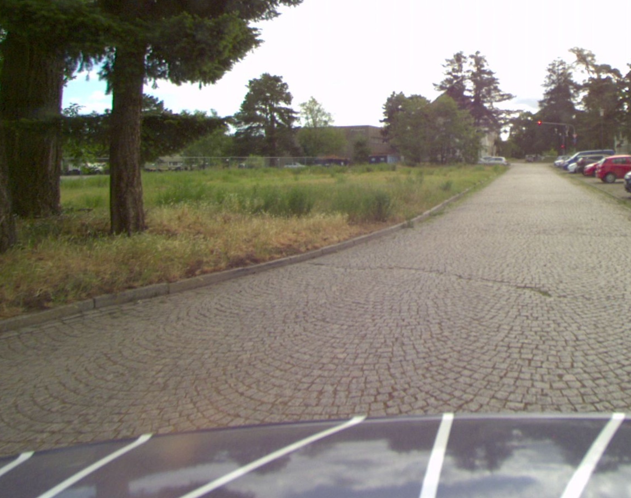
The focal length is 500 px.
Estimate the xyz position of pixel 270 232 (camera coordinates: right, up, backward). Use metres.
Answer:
(-0.74, 0.36, -10.55)

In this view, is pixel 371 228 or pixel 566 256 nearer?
pixel 566 256

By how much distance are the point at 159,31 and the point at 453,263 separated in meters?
5.32

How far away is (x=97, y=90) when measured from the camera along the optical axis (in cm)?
766

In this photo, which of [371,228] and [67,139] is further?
[371,228]

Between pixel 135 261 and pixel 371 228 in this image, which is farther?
pixel 371 228

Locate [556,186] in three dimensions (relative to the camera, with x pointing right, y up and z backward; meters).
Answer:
(11.67, 2.82, -22.33)

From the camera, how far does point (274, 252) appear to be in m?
9.20

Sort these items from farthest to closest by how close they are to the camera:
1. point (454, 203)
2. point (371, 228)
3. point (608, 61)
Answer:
point (608, 61)
point (454, 203)
point (371, 228)

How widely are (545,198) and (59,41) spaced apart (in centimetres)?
1543

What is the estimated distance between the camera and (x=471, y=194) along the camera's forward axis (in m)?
21.5

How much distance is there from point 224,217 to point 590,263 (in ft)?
29.2

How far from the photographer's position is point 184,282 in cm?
776

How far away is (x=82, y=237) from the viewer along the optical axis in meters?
9.74

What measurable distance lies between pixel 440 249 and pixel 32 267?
600cm

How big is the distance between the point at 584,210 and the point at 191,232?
34.9 ft

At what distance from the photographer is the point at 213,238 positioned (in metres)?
9.95

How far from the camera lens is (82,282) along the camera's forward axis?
737cm

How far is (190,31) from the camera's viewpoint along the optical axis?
7.20 m

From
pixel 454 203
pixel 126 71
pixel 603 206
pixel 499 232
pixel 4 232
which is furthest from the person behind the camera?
pixel 454 203

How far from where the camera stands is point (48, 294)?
7.03 meters

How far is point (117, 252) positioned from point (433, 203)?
10.7 m

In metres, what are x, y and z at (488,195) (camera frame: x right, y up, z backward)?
(7.27, 2.12, -20.07)
